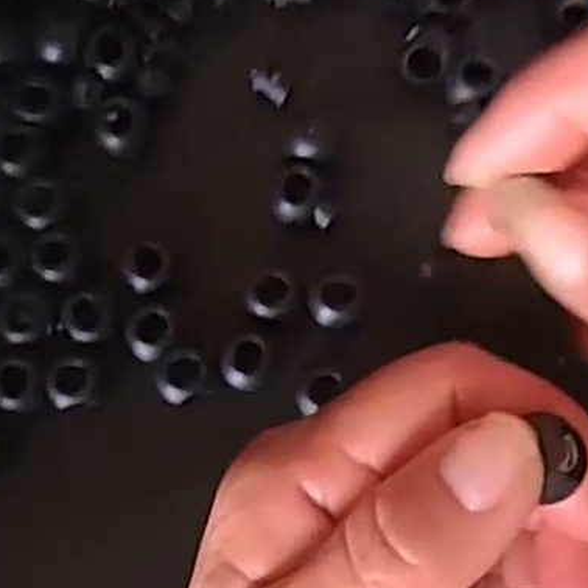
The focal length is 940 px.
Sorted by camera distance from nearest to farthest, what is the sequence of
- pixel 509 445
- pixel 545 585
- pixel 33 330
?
pixel 509 445
pixel 545 585
pixel 33 330

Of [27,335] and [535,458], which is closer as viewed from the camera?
[535,458]

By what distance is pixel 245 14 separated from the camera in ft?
0.836

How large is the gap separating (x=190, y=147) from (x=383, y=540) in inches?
5.16

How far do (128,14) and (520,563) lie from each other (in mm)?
167

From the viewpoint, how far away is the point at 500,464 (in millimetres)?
152

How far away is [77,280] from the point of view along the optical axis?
0.237 m

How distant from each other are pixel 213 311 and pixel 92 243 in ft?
0.115

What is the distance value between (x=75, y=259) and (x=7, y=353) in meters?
0.029

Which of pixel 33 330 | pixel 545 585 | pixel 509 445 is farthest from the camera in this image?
pixel 33 330

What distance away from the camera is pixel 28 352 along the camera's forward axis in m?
0.235

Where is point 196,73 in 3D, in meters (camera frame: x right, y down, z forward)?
(-0.025, -0.057, 0.251)

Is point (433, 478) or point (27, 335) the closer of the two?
point (433, 478)

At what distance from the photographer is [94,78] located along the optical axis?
0.247m

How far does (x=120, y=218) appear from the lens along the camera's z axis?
243 millimetres

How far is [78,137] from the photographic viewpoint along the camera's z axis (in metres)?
0.245

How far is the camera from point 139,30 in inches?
9.84

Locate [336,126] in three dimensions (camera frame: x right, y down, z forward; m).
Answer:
(0.011, -0.043, 0.249)

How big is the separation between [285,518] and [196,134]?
11.8 cm

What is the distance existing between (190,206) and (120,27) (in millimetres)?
50

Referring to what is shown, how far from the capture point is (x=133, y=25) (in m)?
0.250

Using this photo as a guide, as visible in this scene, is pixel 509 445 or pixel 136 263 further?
pixel 136 263

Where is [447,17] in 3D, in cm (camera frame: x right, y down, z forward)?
(3.9, -7.0, 24.5)
